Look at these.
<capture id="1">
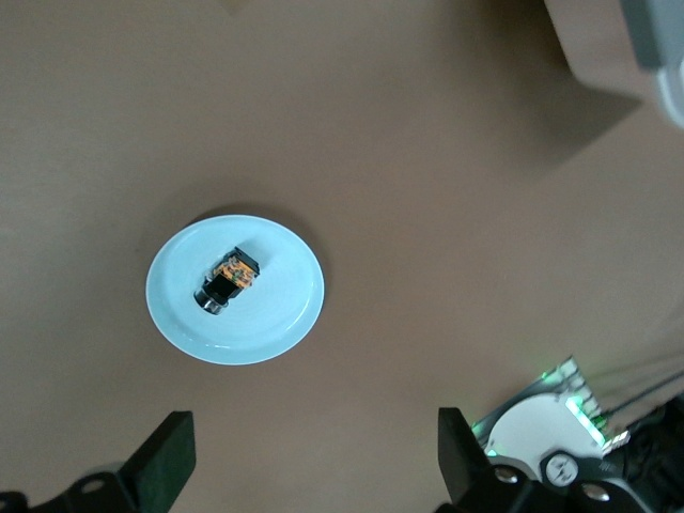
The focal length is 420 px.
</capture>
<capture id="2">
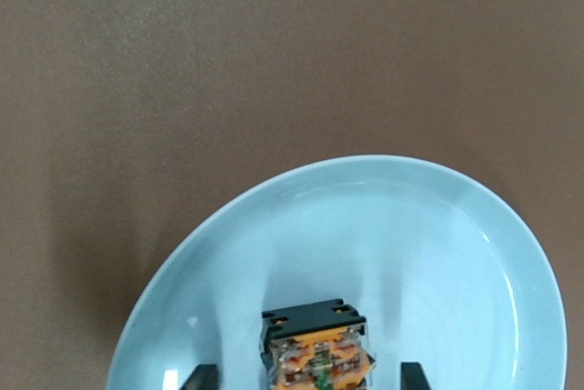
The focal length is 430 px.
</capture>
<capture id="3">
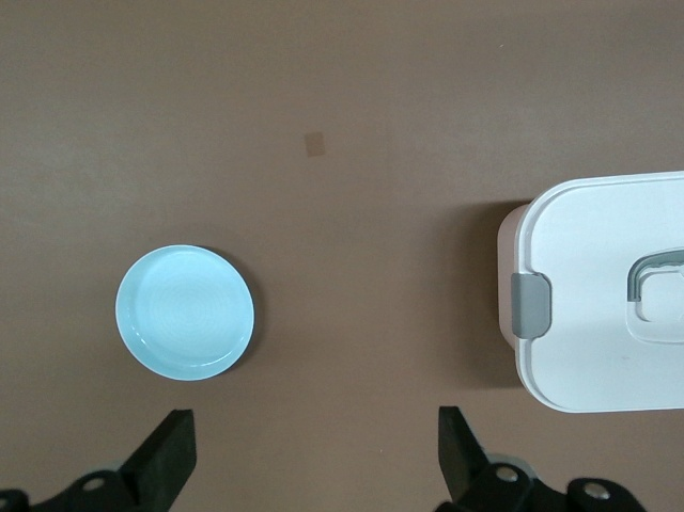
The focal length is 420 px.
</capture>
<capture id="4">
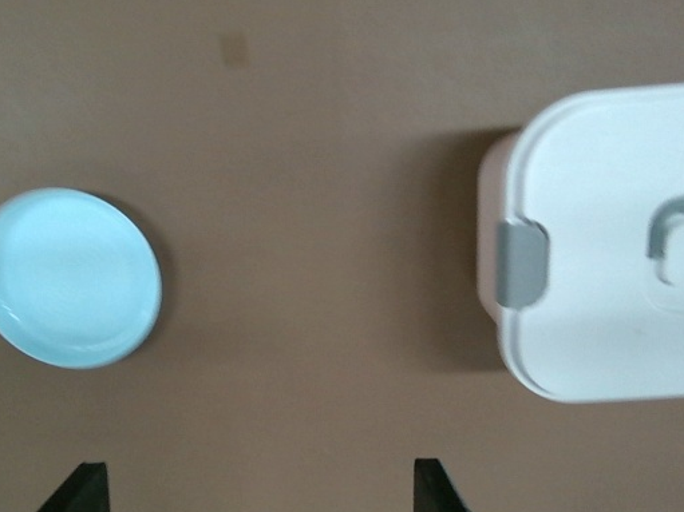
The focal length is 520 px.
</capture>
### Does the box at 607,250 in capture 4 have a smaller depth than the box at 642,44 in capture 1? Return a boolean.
false

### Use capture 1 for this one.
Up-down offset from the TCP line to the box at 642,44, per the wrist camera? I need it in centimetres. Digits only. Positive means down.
-20.3

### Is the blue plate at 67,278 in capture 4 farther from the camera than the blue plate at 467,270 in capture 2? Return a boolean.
true

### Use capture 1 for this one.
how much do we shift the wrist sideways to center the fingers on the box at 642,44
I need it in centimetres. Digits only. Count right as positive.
21.8

